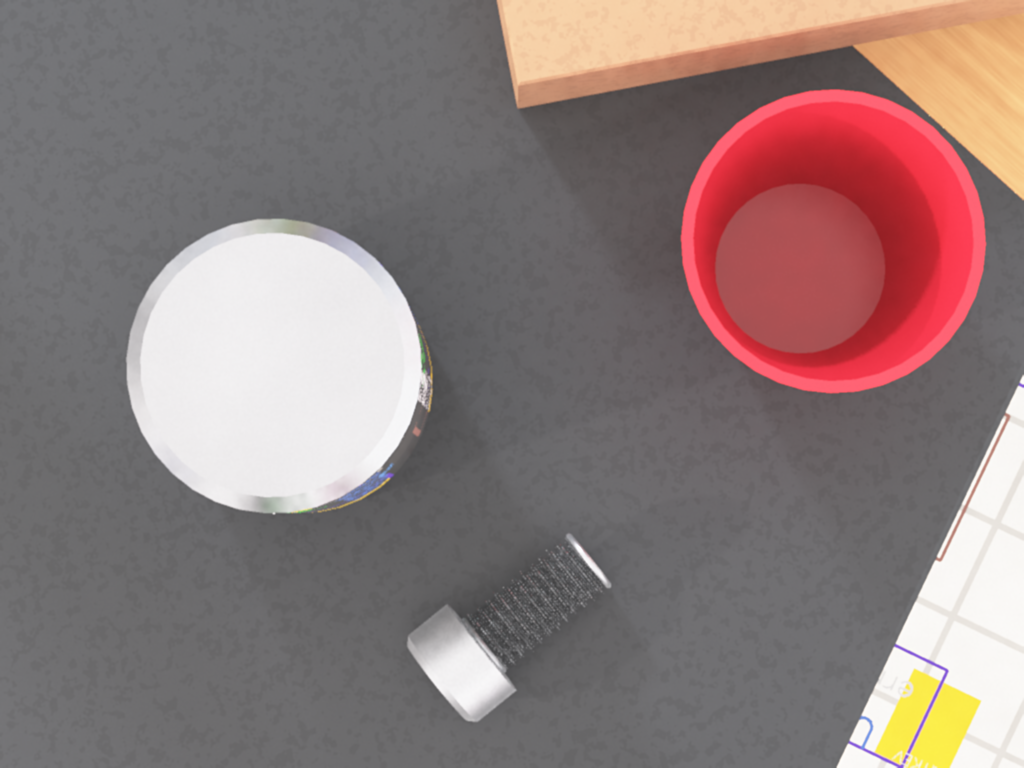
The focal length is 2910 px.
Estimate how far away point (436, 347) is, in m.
0.835
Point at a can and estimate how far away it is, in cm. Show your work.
Position in the image: (278, 369)
Opposite edges: (279, 219), (279, 512)
Size in pixels = 512 − 219 = 293 px
Physical size ≈ 7.3 cm
Depth = focal length × physical size ÷ size in pixels = 2910 × 7.3 ÷ 293 = 72.5 cm
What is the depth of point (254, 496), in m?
0.724
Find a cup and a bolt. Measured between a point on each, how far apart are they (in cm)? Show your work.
Cup: pixel (833, 241), depth ≈ 83.3 cm
Bolt: pixel (493, 638), depth ≈ 80.9 cm
Offset across the image ≈ 14.8 cm
Depth offset = 83.3 − 80.9 = 2.4 cm
Distance = √(offset across the image² + depth offset²) = √(14.8² + 2.4²) = 15.0 cm
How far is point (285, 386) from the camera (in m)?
0.725
